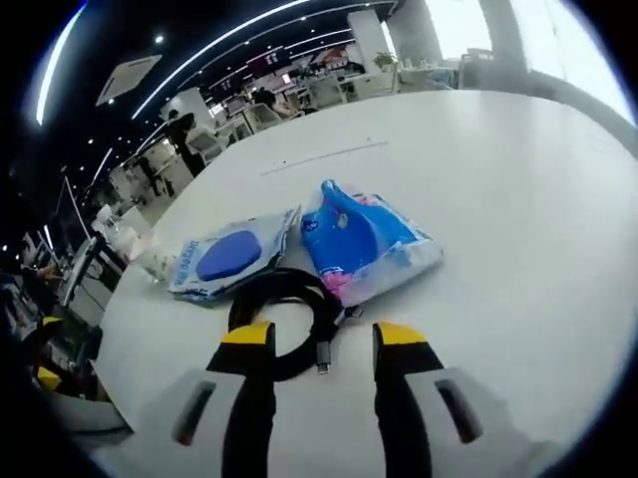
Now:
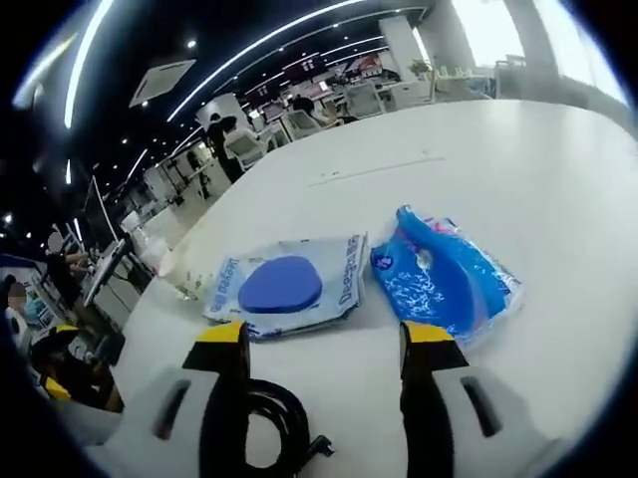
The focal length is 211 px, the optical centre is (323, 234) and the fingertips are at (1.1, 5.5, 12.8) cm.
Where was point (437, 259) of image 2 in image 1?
[351, 219]
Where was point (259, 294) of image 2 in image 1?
[212, 264]
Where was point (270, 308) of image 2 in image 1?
[220, 273]
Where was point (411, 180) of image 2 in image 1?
[349, 163]
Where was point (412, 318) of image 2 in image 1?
[328, 267]
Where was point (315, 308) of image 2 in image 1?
[252, 266]
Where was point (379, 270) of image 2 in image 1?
[306, 232]
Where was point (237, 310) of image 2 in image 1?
[195, 280]
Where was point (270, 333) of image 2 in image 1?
[216, 291]
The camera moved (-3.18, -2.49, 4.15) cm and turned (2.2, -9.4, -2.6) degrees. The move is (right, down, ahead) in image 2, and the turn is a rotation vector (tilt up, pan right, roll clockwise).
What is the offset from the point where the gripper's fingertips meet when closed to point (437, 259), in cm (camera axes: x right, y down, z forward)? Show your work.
Match in image 1: (351, 219)
Lens distortion: too large to triangulate
Depth ≈ 14.7 cm
Right of the camera ≈ 9.0 cm
Down from the camera ≈ 2.0 cm
From the fingertips = (right, down, depth) - fingertips = (9.0, 2.0, 14.7) - (1.1, 5.5, 12.8) = (7.9, -3.5, 1.9) cm
Between the fingers? no
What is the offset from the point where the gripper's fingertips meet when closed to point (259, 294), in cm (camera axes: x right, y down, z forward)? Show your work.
Match in image 1: (212, 264)
Lens distortion: significant, but it mostly cancels in the depth
With the camera's turn undone = (212, 264) rotated by (-2.2, 9.4, 2.6) degrees = (251, 266)
Parallax in y = 266 - 294 = -28 px
Pixels from centre = 266 - 234 = 32 px
Depth = (focal length · move down - pixels from centre · move ahead) / parallax = (211 · (-2.49) - 32 · 4.15) / (-28) = (-525.39 - 132.8) / (-28) = -658.19 / (-28) = 23.5 cm
Right of the camera ≈ -7.5 cm
Down from the camera ≈ 7.1 cm
From the fingertips = (right, down, depth) - fingertips = (-7.5, 7.1, 23.5) - (1.1, 5.5, 12.8) = (-8.6, 1.6, 10.7) cm
Between the fingers? no
